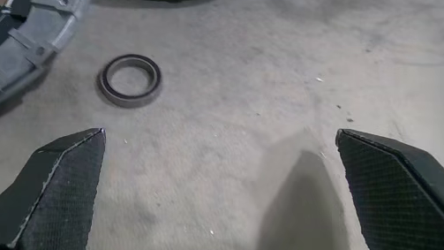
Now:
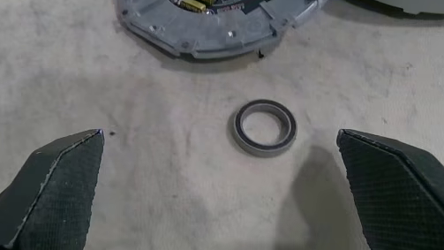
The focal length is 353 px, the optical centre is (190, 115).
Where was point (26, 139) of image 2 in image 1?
out of view
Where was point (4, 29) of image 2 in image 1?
out of view
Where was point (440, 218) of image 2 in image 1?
on the gripper
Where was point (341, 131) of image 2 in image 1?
on the gripper
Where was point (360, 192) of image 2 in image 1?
on the gripper
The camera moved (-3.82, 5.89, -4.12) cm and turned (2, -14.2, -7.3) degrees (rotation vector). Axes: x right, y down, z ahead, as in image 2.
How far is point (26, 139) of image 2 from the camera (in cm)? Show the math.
In image 1: out of view, so can't triangulate
Depth by eye ~ 11.7 cm
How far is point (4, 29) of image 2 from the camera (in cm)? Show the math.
In image 1: out of view, so can't triangulate
Depth by eye ~ 14.8 cm
